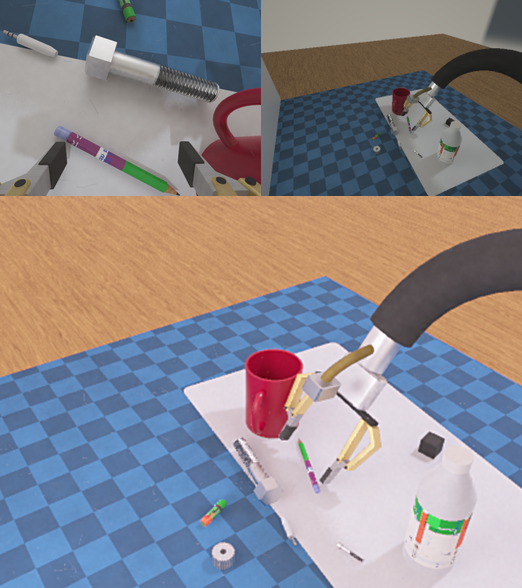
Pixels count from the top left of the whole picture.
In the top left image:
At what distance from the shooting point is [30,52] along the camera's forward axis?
0.476 ft

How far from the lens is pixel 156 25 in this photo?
181mm

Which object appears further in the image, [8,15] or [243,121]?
[243,121]

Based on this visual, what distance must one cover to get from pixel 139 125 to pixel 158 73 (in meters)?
0.048

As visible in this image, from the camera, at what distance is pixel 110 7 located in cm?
17.5

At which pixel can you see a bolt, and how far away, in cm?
(144, 71), 13.5 cm

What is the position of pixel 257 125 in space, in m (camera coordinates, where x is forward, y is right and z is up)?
(0.173, 0.131, -0.028)

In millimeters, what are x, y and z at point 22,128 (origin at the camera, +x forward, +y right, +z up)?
(128, -83, -24)

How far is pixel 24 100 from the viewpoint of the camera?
134mm

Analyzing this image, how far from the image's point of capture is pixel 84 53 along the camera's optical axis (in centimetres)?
15.6

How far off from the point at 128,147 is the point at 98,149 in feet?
0.086

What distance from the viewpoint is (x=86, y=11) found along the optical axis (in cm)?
16.8

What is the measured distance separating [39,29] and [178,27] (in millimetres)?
141

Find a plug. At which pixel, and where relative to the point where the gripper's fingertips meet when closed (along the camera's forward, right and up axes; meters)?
(33, 44), offset (0.015, -0.075, 0.085)

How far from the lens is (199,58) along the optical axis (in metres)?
0.181

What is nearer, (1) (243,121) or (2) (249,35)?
(1) (243,121)

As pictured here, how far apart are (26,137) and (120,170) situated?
3.03 inches

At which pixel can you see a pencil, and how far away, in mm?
(114, 160), 128 mm

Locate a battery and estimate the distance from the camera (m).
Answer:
[127,10], 0.166 m

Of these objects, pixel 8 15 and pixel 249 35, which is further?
pixel 249 35

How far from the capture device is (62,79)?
14.5cm
